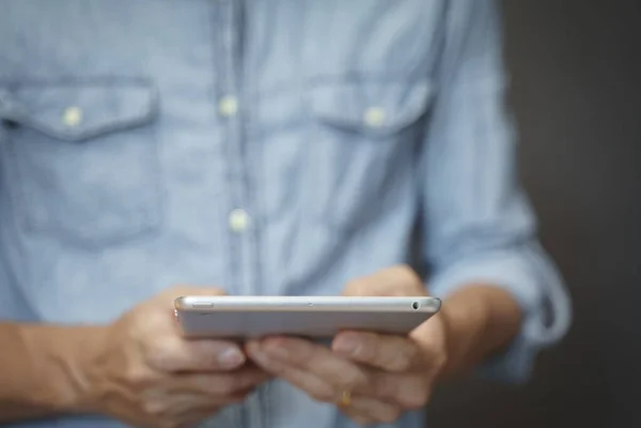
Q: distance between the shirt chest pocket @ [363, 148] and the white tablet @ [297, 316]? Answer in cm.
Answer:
24.1 cm
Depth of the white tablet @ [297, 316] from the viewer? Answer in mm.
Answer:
570 mm
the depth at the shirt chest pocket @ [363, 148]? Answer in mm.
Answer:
783 mm
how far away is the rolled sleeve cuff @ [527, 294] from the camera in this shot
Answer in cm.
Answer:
79.0 cm
